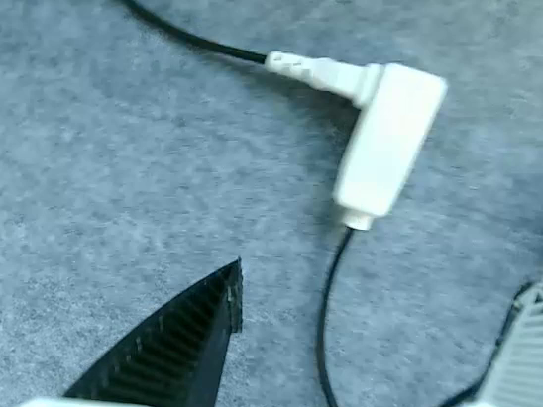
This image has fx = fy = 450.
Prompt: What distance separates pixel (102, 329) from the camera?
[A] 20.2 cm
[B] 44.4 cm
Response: [A]

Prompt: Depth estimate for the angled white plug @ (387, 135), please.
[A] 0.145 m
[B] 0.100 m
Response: [A]

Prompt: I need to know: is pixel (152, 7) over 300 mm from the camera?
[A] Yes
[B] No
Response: [B]

